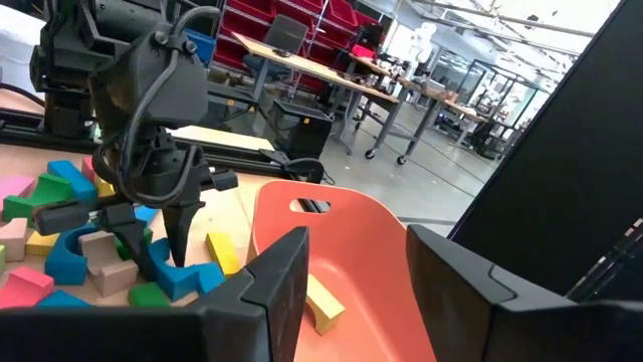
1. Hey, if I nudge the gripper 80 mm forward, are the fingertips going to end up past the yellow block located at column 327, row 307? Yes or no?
No.
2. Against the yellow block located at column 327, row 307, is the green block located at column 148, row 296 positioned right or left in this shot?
Left.
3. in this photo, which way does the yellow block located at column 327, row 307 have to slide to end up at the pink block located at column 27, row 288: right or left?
Left.
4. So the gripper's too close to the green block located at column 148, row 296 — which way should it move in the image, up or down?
Up.
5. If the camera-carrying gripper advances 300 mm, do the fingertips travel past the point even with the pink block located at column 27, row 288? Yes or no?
Yes.
